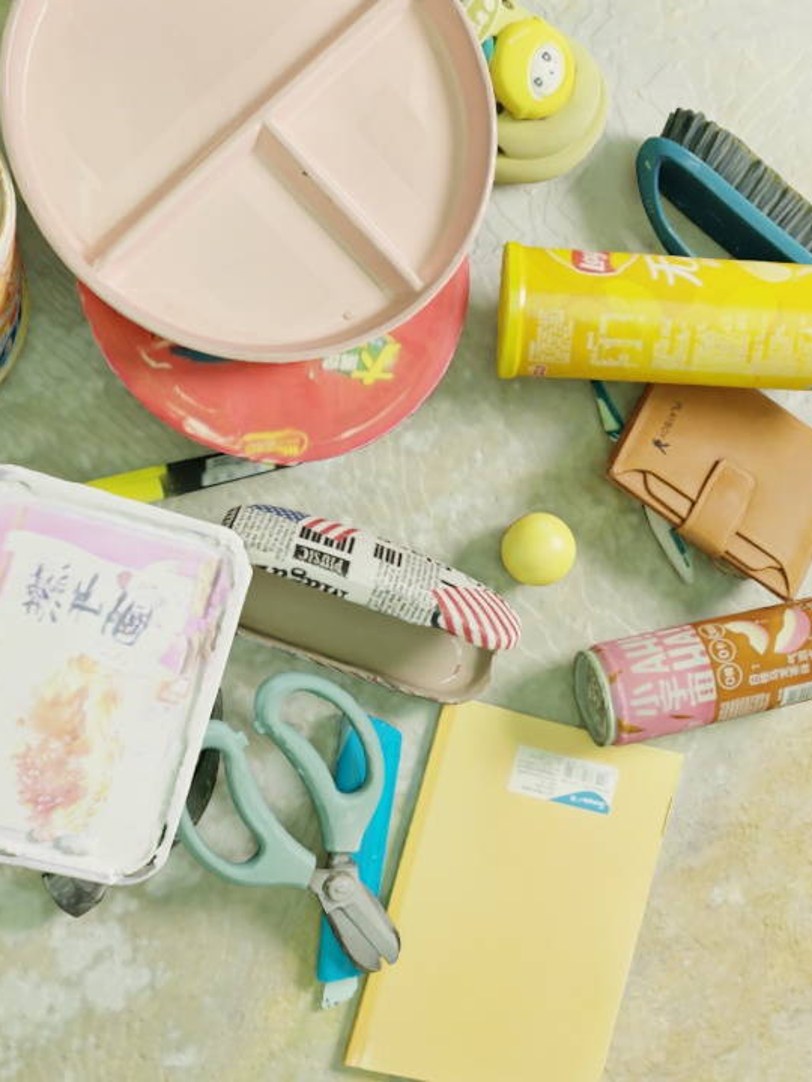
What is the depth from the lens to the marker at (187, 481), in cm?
72.0
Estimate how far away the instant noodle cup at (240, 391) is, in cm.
70.0
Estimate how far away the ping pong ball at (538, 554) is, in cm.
75.2
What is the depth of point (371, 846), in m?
0.727
